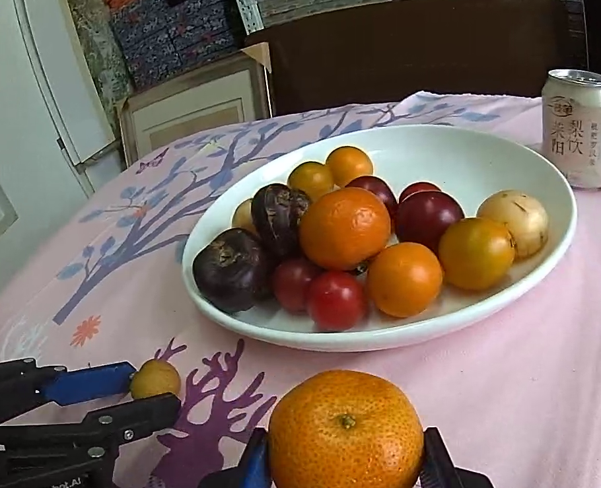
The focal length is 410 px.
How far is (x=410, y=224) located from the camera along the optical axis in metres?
0.220

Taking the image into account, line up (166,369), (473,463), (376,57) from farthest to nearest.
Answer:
1. (376,57)
2. (166,369)
3. (473,463)

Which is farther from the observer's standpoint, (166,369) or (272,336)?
(166,369)

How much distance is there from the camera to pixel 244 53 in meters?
1.124

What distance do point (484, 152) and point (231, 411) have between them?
26.3 cm

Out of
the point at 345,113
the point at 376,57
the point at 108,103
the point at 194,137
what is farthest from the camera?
the point at 108,103

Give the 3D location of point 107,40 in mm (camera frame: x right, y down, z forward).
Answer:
(-770, -849, 1352)

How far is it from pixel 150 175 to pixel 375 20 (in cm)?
75.6

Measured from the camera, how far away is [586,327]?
6.44 inches

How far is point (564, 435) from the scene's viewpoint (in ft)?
0.410

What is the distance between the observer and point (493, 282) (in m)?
0.188

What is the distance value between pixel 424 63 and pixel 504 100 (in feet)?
1.982

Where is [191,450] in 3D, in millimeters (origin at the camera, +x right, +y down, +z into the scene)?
(-56, 97, 176)

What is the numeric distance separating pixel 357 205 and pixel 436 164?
0.533 ft

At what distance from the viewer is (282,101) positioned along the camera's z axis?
3.894 feet

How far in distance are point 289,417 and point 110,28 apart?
174.0 cm

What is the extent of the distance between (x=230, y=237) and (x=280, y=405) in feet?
0.416

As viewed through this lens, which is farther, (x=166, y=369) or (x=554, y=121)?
(x=554, y=121)

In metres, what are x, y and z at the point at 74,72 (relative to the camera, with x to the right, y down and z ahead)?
(-0.837, -0.678, 1.252)

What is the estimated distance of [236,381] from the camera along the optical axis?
0.204m

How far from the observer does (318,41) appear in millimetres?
1067

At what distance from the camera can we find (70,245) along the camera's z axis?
46.3 centimetres

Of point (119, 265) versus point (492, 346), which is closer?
point (492, 346)
